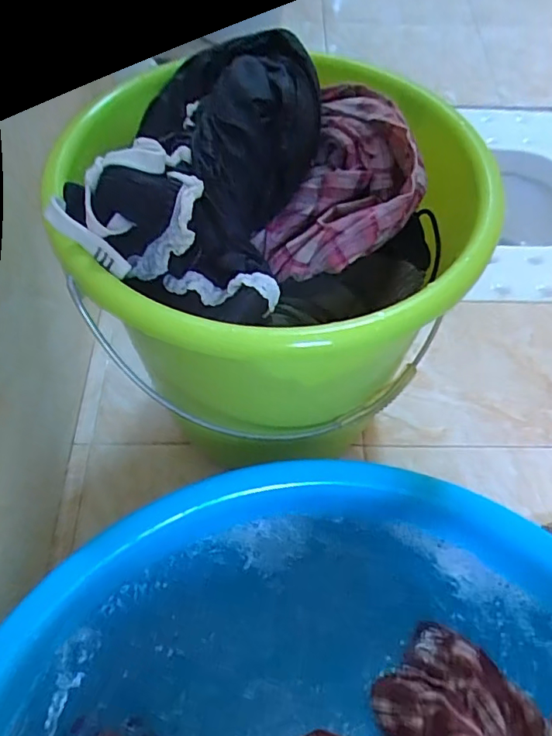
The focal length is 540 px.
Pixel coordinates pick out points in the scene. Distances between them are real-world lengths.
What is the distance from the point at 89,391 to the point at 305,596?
347 millimetres

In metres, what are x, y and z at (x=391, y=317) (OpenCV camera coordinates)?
(0.067, -0.029, 0.311)

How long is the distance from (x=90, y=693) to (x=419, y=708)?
21.3 cm

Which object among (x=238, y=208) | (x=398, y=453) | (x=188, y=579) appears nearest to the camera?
(x=238, y=208)

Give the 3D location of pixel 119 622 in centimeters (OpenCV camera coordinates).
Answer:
(-10.9, 17.6, 37.4)

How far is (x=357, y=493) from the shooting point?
40.6 centimetres

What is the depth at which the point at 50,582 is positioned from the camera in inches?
14.54

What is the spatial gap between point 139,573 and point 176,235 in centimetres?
23.8

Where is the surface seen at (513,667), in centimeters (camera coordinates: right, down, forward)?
(16.4, 20.7, 37.2)

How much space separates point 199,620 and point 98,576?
7.8cm

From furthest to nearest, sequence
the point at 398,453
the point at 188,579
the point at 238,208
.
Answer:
the point at 398,453
the point at 188,579
the point at 238,208

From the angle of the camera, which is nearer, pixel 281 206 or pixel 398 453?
pixel 281 206

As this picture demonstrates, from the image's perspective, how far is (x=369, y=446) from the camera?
599 mm

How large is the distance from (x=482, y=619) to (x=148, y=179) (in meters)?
0.38

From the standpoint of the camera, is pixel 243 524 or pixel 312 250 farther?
pixel 243 524

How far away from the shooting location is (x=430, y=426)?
0.61 m

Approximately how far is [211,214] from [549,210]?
80.2 centimetres

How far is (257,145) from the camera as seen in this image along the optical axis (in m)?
0.35

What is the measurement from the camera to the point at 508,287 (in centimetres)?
73.1

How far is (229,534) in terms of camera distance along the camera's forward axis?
1.334 ft

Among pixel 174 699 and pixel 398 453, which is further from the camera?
pixel 398 453

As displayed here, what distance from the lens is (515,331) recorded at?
69.1cm

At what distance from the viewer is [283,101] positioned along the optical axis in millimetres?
351
